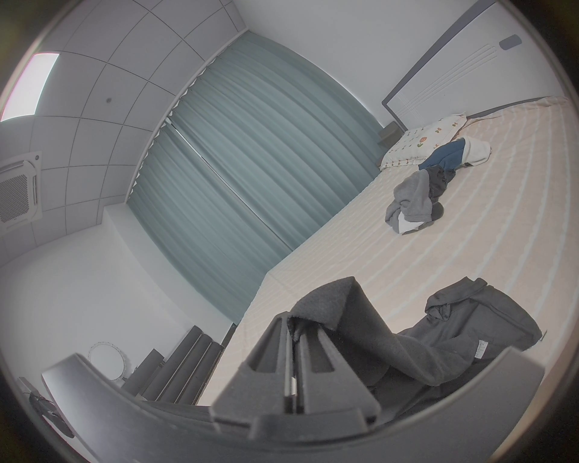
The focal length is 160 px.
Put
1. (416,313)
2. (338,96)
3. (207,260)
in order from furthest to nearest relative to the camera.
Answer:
(207,260)
(338,96)
(416,313)

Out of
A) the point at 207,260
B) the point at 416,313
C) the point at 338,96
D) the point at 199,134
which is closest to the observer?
the point at 416,313

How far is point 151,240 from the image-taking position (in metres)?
2.036

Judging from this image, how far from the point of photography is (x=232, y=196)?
5.590 ft

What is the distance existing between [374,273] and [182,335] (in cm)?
265.0

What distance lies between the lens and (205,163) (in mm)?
1636

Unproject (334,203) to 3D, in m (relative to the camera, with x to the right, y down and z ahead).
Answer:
(0.477, -0.305, 1.595)

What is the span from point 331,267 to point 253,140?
5.028 ft

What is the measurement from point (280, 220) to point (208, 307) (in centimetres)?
179.6

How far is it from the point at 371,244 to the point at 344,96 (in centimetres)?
168.6

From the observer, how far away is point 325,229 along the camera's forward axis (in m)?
1.242

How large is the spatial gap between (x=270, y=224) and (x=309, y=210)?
455 mm

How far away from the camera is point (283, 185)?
5.288 ft

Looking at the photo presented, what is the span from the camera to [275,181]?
160.8 centimetres

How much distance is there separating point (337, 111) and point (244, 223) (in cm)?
161.3

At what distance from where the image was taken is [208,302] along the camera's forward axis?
2.179 metres

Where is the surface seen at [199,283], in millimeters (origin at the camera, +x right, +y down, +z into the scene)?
(-1366, 781, 2116)

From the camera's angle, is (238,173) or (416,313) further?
(238,173)

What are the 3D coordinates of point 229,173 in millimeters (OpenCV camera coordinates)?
(-676, -657, 1638)

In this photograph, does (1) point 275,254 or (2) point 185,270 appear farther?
(2) point 185,270

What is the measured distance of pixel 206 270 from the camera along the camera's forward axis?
203.5 cm

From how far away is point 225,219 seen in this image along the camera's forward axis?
70.60 inches

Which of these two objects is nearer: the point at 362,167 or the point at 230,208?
the point at 362,167
